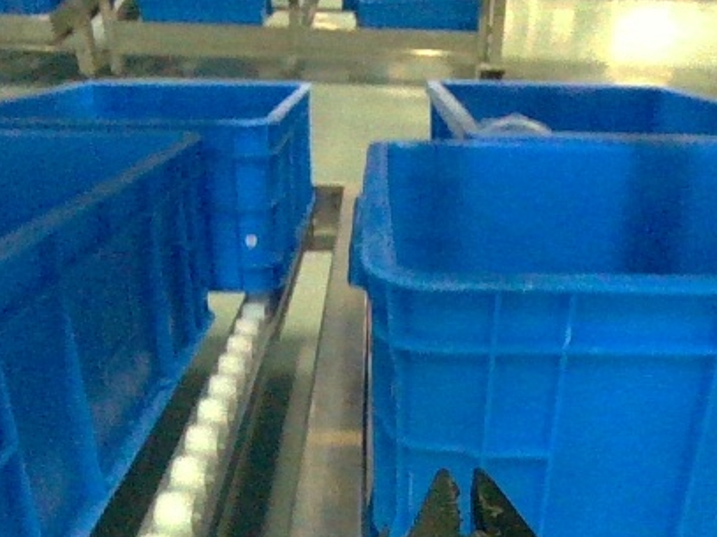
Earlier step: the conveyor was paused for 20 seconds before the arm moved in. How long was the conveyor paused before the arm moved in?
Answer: The conveyor was paused for 20 seconds.
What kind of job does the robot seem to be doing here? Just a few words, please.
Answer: Handling items in plastic bins
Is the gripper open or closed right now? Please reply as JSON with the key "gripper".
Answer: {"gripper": "closed"}
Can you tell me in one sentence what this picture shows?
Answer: Several blue plastic bins sit in two rows on either side of a metal rail, next to a line of white rollers, with dark gripper tips at the bottom edge.
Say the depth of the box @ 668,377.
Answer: 0.272 m
